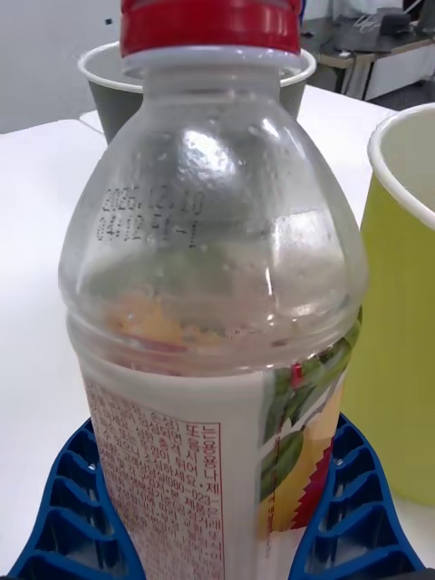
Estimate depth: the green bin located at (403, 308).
172 millimetres

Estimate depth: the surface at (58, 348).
366 millimetres

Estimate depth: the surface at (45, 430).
300 millimetres

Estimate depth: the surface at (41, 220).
543 millimetres

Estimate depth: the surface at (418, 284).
158 millimetres

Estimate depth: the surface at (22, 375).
340 millimetres

